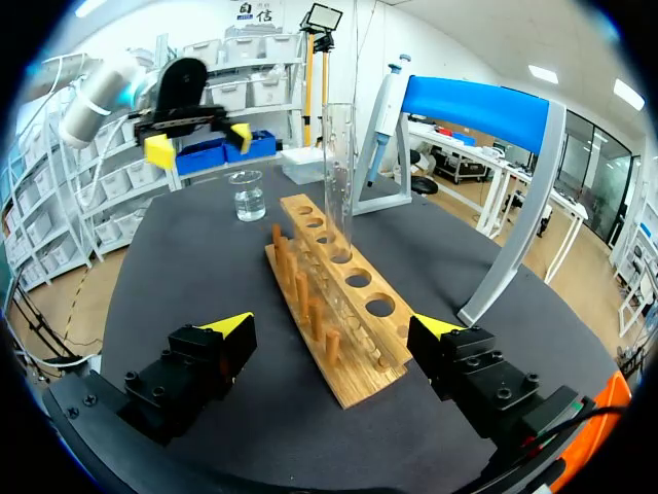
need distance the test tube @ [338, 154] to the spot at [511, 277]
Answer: Around 32.9 centimetres.
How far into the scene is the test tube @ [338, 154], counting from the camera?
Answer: Around 13.1 centimetres.
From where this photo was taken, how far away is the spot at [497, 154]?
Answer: It's about 124.3 centimetres away.
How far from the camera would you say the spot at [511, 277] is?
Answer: Its depth is about 25.7 centimetres.
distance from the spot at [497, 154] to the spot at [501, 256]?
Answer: I'd say 168.2 centimetres.
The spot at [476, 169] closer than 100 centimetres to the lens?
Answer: no
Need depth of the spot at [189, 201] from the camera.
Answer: Somewhere near 48.2 centimetres.
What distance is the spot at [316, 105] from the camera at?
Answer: I'd say 200.7 centimetres.
